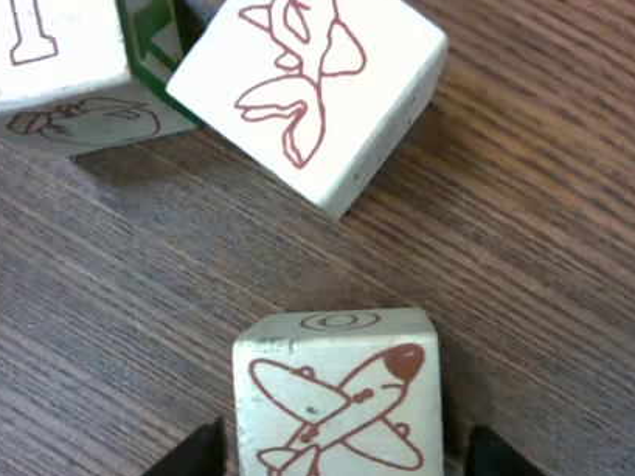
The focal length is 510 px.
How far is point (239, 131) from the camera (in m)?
0.072
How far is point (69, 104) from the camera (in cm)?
7.8
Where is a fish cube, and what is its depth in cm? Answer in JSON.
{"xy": [308, 73], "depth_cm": 7.1}
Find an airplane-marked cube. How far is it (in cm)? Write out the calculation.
Location: (336, 368)
Edges: (239, 426), (440, 417)
Apparent size = sqrt((440 - 239)^2 + (426 - 417)^2) = 201 px
Actual size ≈ 3.0 cm
Distance from the camera = focal length * actual size / apparent size = 510 * 3.0 / 201 = 7.6 cm
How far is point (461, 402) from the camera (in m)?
0.102
